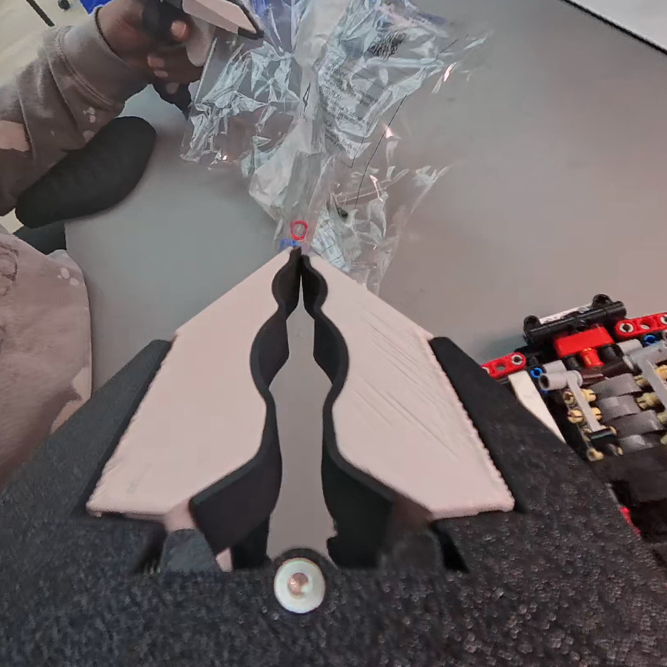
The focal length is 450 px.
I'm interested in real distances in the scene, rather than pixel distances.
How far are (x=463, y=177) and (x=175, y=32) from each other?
0.874 ft

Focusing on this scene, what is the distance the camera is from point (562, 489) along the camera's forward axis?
0.071 metres

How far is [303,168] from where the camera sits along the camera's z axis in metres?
0.304

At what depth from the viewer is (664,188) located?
0.259 meters

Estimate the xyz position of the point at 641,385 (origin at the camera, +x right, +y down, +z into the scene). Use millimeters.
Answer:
(126, 19, 196)

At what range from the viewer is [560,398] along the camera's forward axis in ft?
0.673

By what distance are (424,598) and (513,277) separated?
24.1 cm

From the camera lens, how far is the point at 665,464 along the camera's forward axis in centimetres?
16.7

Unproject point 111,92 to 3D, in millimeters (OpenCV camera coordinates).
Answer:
(-230, -251, 424)

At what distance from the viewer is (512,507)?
69 millimetres

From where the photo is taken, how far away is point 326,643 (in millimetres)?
50

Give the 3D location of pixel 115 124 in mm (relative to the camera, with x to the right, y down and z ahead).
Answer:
(-247, -239, 466)

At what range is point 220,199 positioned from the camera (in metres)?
0.382

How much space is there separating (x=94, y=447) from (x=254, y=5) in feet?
1.169

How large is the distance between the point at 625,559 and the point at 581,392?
0.489 ft

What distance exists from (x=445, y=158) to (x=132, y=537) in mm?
320

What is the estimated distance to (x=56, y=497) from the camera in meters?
0.064

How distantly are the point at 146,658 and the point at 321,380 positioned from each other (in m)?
0.231
